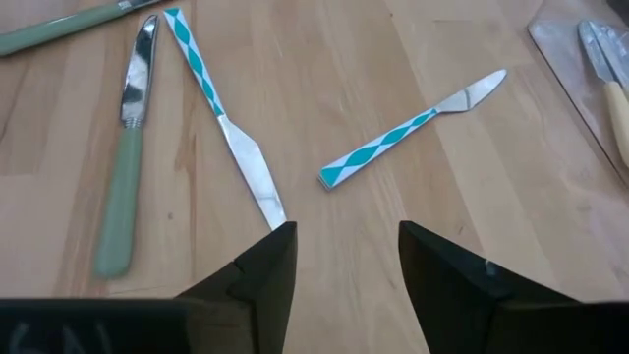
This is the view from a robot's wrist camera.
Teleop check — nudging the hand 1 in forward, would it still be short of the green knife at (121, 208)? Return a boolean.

true

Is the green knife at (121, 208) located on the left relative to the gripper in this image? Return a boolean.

true

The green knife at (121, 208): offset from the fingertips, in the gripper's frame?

left by 4.9 in, down by 1.1 in and forward by 2.9 in

